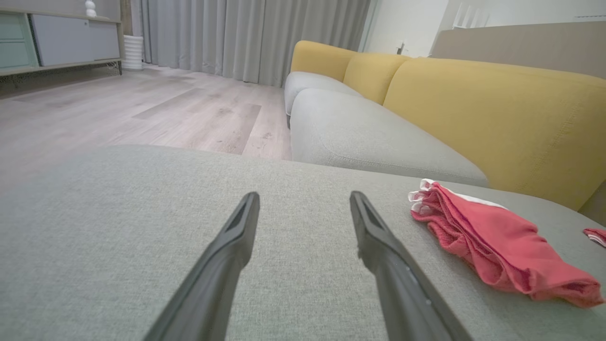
The distance from the camera to the spot at (46,242) is 18.5 cm.
The distance between the lens and the spot at (91,227) is 20.7 cm.
Of the spot at (178,221) and the spot at (334,51), the one nearer the lens is the spot at (178,221).
Of the two, the spot at (52,281) and the spot at (476,35), the farther is the spot at (476,35).
The spot at (262,189) appears at a camera distance of 30.6 cm.
In the real scene, the spot at (52,281) and the spot at (334,51) are separated by 283.9 cm, point to point.
